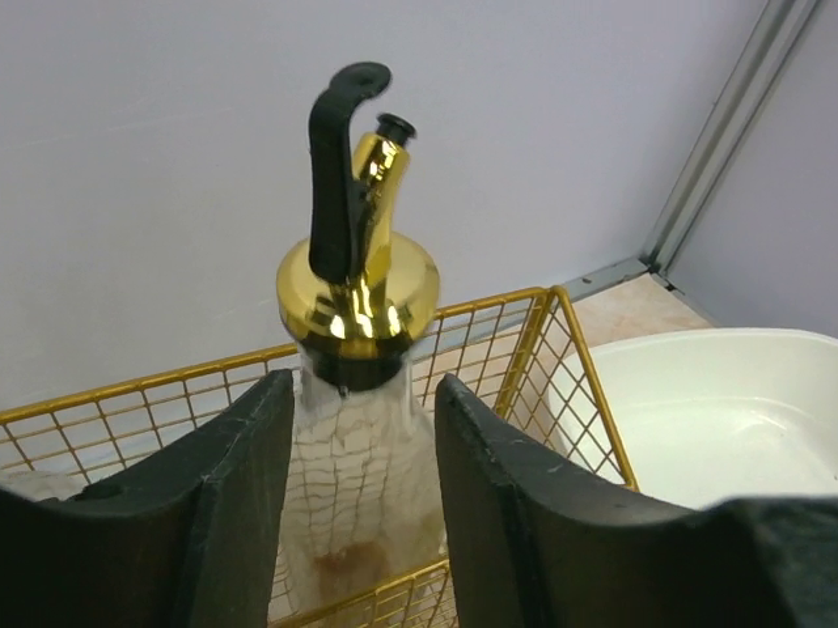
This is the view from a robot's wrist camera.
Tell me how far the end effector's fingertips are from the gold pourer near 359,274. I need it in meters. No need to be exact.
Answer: 0.04 m.
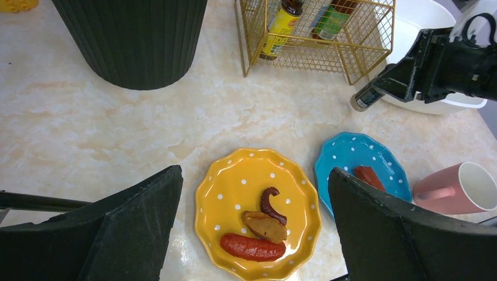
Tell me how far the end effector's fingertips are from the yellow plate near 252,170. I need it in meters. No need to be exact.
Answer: 0.26 m.
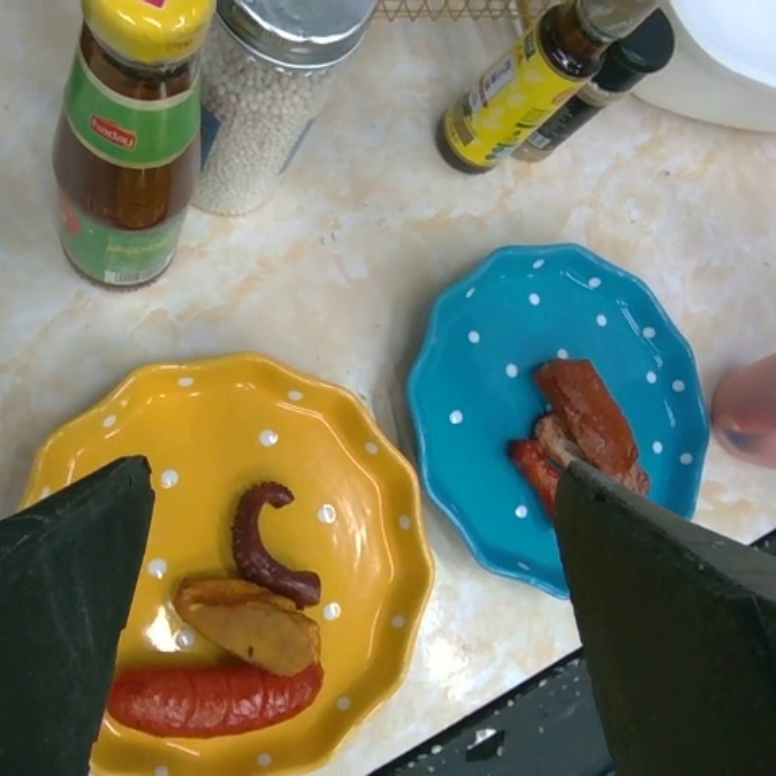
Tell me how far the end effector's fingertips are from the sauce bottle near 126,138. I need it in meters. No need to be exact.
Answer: 0.13 m.
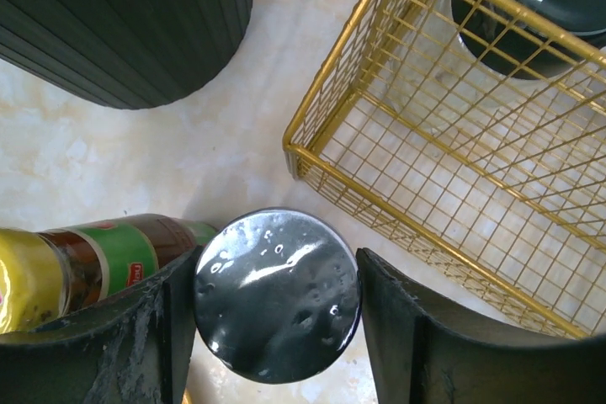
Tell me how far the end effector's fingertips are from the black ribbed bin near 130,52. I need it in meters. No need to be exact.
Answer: 0.14 m.
